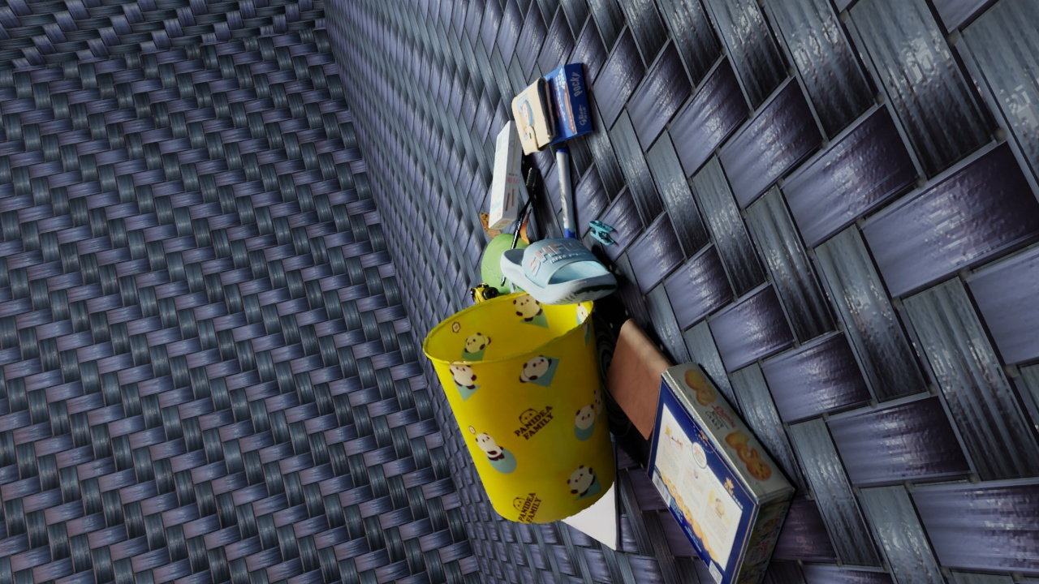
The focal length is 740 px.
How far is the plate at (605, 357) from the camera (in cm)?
102.6
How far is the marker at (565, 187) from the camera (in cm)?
103.0
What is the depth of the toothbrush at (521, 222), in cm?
113.8
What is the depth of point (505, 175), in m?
1.16
